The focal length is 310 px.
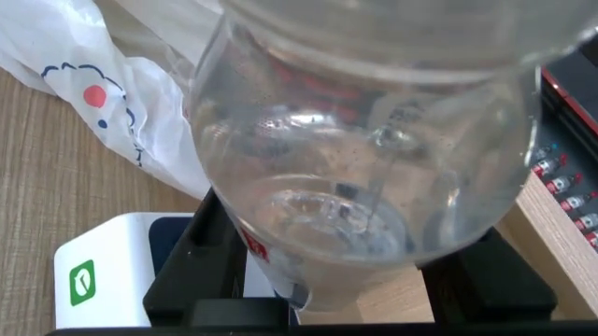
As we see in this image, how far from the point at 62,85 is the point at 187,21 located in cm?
22.3

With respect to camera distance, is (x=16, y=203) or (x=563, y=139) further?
(x=563, y=139)

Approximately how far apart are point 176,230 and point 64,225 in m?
0.071

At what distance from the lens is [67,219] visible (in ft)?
0.583

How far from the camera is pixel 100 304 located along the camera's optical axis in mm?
137

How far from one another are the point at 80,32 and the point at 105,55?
1.5 centimetres

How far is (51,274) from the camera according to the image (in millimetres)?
157

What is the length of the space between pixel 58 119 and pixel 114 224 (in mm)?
110

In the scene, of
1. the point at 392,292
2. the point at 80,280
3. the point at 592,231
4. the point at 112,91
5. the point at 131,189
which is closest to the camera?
the point at 80,280

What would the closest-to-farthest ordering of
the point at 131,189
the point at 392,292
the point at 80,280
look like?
the point at 80,280 → the point at 131,189 → the point at 392,292

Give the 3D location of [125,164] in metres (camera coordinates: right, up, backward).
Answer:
(-0.132, 0.003, -0.232)

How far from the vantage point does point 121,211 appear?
21.1 centimetres

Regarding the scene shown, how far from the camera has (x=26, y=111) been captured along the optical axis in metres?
0.190

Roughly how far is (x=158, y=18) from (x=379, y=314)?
0.480 metres

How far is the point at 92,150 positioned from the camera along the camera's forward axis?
0.704 ft

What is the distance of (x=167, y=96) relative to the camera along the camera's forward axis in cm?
19.1

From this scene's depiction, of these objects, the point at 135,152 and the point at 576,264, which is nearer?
the point at 135,152

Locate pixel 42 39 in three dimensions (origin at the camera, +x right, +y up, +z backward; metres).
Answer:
(-0.135, 0.069, -0.159)

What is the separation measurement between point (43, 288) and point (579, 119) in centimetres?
154.3

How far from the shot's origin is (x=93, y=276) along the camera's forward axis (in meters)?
0.143

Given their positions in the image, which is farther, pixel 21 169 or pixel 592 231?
pixel 592 231

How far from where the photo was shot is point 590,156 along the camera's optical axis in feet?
3.687

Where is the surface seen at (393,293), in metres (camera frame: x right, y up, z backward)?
(0.139, -0.181, -0.435)
